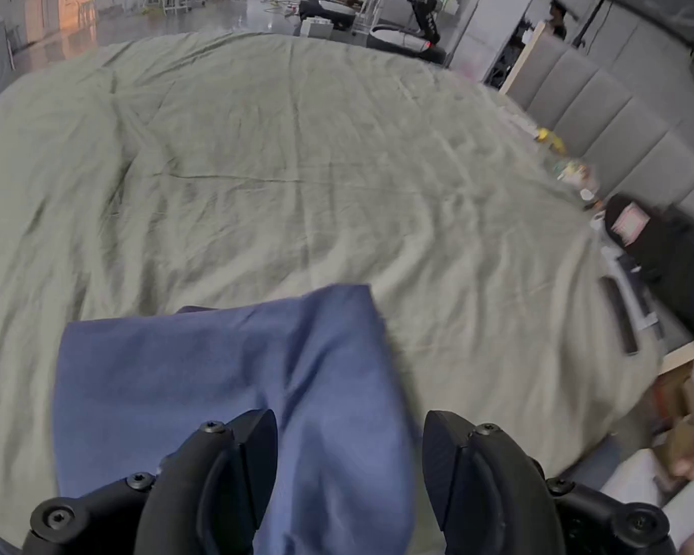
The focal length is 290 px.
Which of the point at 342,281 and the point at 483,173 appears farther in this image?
the point at 483,173

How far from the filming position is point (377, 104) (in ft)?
1.593

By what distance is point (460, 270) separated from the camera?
307 mm

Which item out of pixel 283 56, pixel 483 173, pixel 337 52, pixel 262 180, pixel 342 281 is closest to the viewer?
pixel 342 281

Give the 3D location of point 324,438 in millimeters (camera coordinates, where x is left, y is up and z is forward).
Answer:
(16, -108, 173)

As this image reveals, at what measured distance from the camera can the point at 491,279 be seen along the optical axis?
0.316m

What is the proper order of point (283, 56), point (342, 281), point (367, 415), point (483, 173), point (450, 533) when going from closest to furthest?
point (450, 533), point (367, 415), point (342, 281), point (483, 173), point (283, 56)

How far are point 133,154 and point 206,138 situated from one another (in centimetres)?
9.6

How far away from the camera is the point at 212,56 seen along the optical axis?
48.5 centimetres

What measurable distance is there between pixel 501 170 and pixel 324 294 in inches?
18.28

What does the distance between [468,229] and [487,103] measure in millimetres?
682

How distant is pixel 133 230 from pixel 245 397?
0.188m

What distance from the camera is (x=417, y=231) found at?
31.8 cm

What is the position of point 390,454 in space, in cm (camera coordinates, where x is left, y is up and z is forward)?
(-2.9, -11.9, 16.9)

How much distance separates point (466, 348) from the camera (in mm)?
256

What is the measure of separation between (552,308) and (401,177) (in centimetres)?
27.3

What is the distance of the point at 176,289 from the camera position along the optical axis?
0.686 ft

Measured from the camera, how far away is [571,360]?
0.949 ft

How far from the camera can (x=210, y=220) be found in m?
0.252

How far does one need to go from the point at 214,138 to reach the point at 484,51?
3038 millimetres

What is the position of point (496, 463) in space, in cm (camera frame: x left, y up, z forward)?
(-4.1, -5.1, 6.1)

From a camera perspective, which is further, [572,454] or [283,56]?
[283,56]

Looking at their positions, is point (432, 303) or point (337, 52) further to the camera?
point (337, 52)
